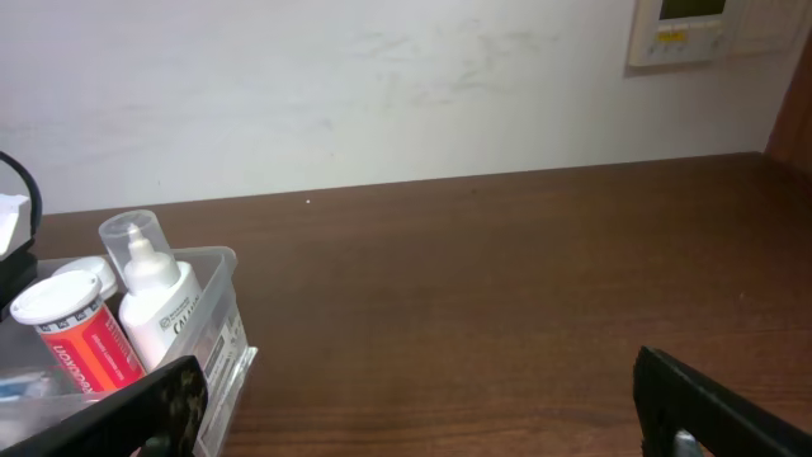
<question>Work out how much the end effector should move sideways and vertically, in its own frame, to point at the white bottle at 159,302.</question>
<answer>0.146 m to the left and 0.072 m down</answer>
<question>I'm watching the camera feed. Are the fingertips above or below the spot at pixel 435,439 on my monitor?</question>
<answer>above</answer>
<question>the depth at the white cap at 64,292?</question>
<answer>approx. 0.197 m</answer>
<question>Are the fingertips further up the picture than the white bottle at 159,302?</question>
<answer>no</answer>
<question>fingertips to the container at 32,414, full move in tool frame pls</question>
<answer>0.177 m to the left, 0.092 m down and 0.067 m forward</answer>
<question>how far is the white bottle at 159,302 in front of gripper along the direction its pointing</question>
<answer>approx. 0.131 m</answer>
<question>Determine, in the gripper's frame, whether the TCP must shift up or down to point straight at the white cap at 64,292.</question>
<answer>down</answer>
